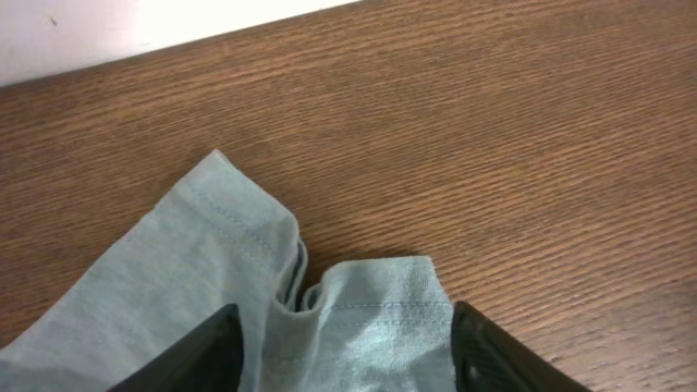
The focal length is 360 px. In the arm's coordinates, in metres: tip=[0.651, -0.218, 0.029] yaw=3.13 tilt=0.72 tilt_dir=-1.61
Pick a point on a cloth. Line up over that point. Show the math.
Cloth: at (211, 254)
Going straight down, the gripper lands at: (345, 315)
Error right in the image ≈ -0.047 m
Error up in the image ≈ 0.019 m
Image right, in the arm's axes = (cos(yaw), sin(yaw)) = (cos(3.13), sin(3.13)) = (-1.000, 0.012)
Image up, in the arm's axes = (-sin(yaw), cos(yaw)) = (-0.012, -1.000)
Move = error right × image right + error up × image up = -0.047 × (-1.000, 0.012) + 0.019 × (-0.012, -1.000) = (0.047, -0.020) m
Target = tip + move = (0.651, -0.218) + (0.047, -0.020) = (0.698, -0.238) m
Length of the move = √(0.047² + (-0.020)²) = 0.051 m
Lined up to begin with (within 0.02 m)? 0.051 ≥ 0.02, so no
